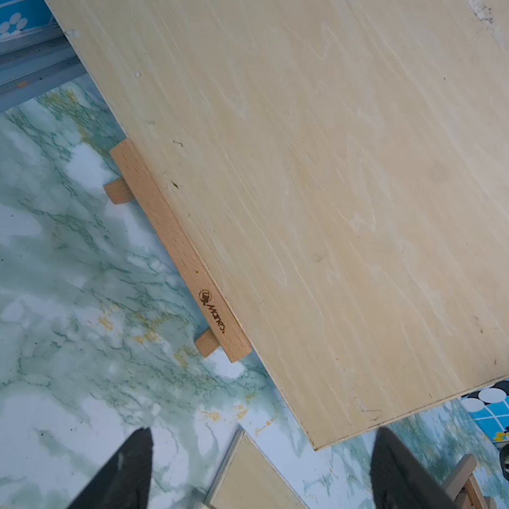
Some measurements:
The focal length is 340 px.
Q: Should the end effector go left or right so it's aligned with the small easel near <174, 246>?
A: left
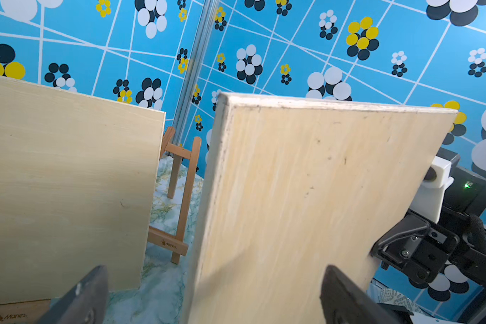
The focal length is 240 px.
Q: Should the end effector go left or right so it's aligned with the board near <300, 201>?
A: right
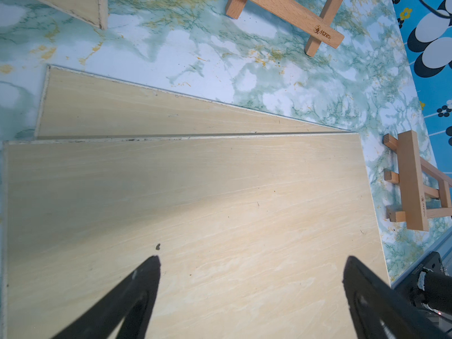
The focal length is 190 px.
Q: Should the end effector go left or right so it's aligned with the folded easel near <410, 182>?
A: right
